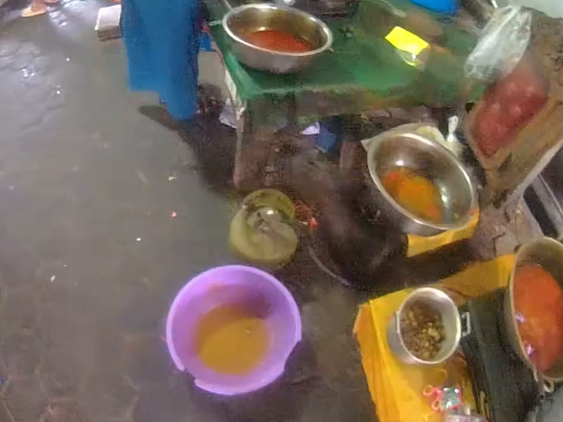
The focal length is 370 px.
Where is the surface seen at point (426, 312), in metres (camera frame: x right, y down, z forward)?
(0.460, 0.303, 1.057)

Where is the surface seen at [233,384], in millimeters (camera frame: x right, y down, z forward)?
(-133, 544, 1066)

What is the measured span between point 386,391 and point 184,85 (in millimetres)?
1435

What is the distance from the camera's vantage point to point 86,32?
2224 millimetres

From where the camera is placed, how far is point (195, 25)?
4.342ft

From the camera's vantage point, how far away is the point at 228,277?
121.0 centimetres

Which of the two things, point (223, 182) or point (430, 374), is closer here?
point (430, 374)

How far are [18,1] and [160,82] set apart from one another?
2.06 m

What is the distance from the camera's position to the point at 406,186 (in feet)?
4.05

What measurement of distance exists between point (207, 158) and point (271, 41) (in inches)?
27.15

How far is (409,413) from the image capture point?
92.3cm

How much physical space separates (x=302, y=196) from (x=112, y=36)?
154.4cm

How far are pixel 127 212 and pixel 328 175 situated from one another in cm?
93.1

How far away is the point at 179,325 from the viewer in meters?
1.11

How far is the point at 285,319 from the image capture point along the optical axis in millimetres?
1154

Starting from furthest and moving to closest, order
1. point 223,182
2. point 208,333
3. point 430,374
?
point 223,182 > point 208,333 > point 430,374

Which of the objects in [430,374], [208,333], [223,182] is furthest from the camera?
[223,182]

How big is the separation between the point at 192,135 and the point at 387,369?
53.03 inches

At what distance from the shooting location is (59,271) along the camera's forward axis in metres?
1.29

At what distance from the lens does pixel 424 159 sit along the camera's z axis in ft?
3.88

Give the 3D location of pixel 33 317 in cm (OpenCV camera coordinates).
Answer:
(-94.8, 42.0, 116.2)

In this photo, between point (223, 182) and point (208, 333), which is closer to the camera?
point (208, 333)
